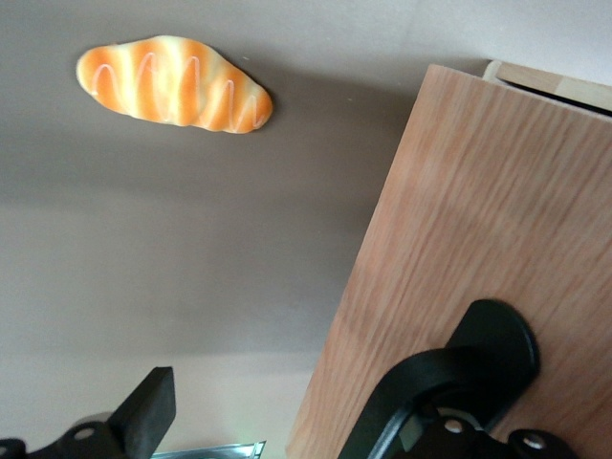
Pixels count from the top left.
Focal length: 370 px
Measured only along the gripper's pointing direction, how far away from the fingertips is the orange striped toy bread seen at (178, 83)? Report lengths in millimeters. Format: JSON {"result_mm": 117}
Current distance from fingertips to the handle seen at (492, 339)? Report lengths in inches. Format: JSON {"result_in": 3.4}
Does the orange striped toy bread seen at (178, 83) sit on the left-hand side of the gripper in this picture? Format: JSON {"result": true}
